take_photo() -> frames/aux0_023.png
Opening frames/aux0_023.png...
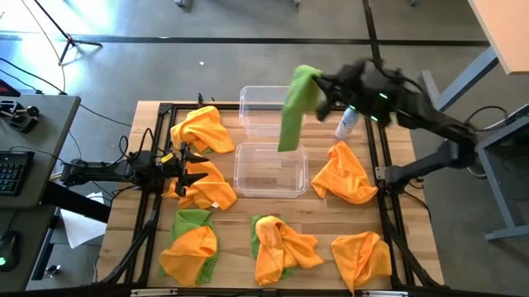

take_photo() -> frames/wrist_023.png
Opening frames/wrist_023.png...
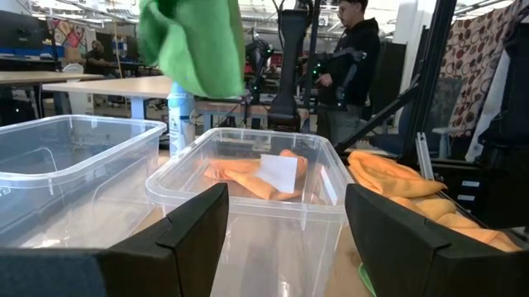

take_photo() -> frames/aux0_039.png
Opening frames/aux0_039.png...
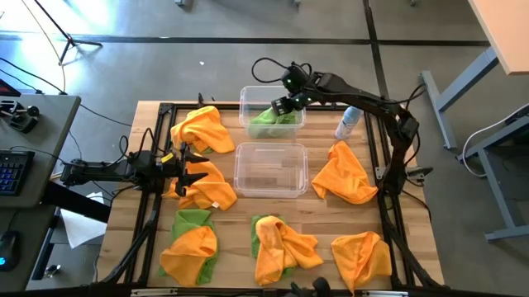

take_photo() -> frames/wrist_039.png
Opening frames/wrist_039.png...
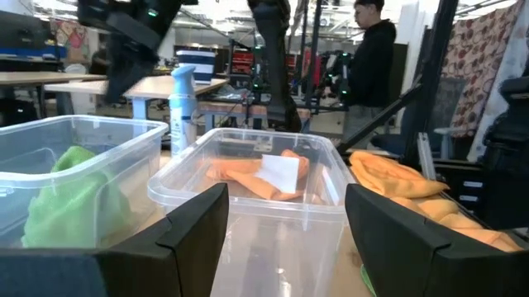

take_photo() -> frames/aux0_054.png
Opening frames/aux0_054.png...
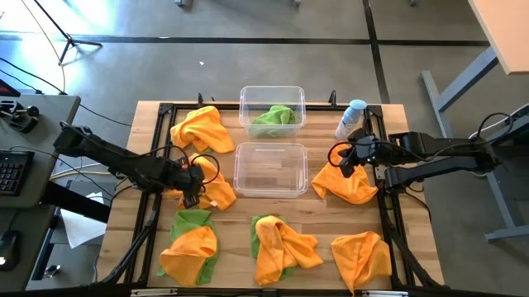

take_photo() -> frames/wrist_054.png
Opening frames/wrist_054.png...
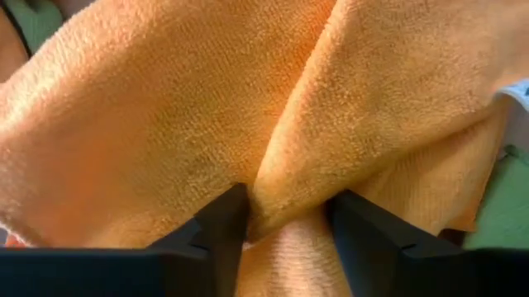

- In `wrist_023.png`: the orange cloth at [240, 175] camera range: 41.9 centimeters
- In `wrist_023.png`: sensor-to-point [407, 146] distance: 71.8 centimeters
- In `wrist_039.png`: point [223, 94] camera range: 226.4 centimeters
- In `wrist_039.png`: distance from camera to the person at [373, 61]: 206.1 centimeters
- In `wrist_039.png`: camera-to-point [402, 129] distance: 80.2 centimeters
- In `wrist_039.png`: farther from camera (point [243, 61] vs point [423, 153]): Point [243, 61]
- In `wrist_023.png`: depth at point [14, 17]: 379.2 centimeters
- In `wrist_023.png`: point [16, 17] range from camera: 381.0 centimeters
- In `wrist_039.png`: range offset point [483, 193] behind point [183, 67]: 13.6 centimeters
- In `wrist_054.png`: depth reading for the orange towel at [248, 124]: 10.1 centimeters
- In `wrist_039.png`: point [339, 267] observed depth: 35.0 centimeters
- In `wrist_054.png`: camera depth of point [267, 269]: 10.3 centimeters
